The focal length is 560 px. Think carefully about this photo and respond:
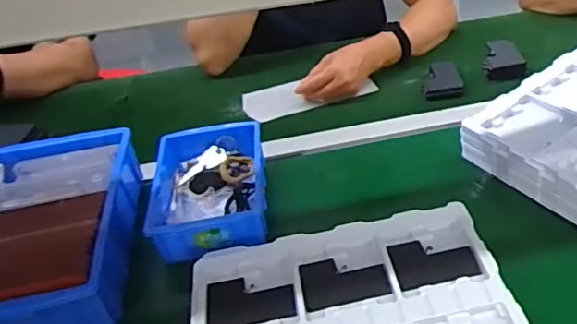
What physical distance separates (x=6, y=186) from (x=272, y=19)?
54.6 centimetres

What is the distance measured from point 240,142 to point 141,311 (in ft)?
0.959

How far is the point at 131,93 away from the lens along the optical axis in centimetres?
109.1

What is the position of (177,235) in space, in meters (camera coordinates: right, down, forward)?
(-0.124, 0.086, 0.672)

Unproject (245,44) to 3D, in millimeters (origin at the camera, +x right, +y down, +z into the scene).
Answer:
(-73, -213, 1059)

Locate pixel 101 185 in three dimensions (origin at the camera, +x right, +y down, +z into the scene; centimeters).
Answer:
(-22.6, 3.0, 74.2)

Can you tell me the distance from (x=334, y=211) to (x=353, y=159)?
0.557 metres

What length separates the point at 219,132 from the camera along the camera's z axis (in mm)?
815

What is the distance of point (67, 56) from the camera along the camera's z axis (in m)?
1.182

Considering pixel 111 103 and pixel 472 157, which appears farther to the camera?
pixel 111 103

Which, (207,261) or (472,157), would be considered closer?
(207,261)

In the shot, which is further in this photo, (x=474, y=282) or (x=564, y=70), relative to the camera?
(x=564, y=70)

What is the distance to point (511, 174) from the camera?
27.04 inches

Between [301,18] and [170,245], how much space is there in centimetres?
60.3

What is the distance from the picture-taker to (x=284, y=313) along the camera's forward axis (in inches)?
22.77

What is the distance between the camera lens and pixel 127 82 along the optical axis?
43.15 inches

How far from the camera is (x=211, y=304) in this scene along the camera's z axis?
60.5 cm

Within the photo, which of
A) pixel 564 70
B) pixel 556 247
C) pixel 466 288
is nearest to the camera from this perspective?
pixel 466 288

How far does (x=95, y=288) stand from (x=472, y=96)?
0.611 m

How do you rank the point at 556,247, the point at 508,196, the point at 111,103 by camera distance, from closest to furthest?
1. the point at 556,247
2. the point at 508,196
3. the point at 111,103

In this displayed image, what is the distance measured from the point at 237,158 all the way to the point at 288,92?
0.749ft

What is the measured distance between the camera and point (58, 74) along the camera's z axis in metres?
1.188

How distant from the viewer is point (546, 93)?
0.750 meters
